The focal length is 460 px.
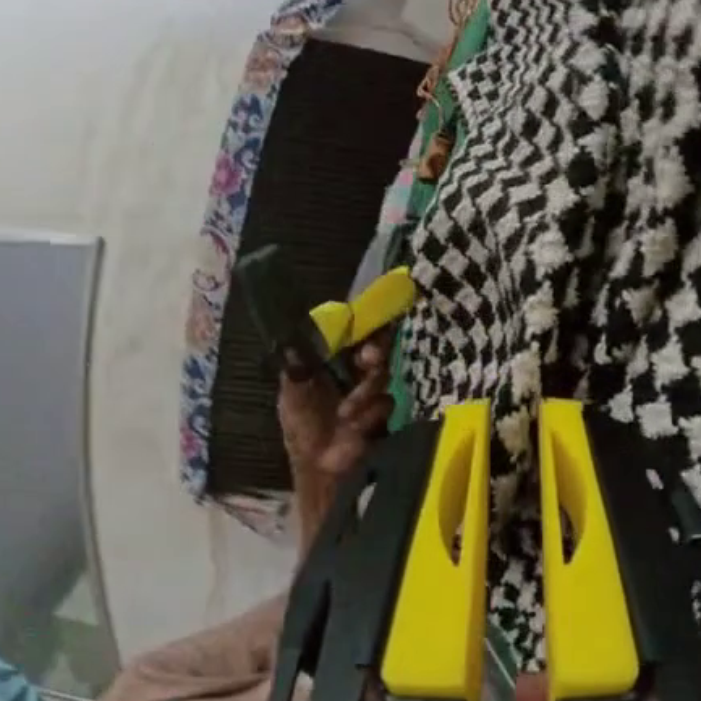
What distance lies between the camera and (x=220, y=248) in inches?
57.15

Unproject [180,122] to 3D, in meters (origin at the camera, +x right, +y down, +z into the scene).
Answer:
(-0.641, -0.786, 1.530)

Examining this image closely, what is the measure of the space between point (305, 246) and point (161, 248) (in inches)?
21.38

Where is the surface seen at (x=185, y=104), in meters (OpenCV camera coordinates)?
(-0.633, -0.851, 1.522)

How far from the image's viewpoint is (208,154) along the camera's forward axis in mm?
1539

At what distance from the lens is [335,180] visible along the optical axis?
140.9 centimetres

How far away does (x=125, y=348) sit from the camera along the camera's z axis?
1.61m

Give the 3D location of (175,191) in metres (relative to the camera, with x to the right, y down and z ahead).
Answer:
(-0.628, -0.541, 1.557)

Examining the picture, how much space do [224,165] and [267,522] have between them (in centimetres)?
116.0

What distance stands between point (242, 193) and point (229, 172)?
84 millimetres

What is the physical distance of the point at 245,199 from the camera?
4.690ft

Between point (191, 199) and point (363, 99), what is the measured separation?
25.52 inches

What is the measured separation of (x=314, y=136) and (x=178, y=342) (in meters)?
0.80

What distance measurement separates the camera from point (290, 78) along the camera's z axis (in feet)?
4.54

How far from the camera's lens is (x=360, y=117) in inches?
54.68

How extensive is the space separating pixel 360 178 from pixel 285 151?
251 millimetres

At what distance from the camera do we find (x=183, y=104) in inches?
59.95

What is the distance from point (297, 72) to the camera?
4.536 ft
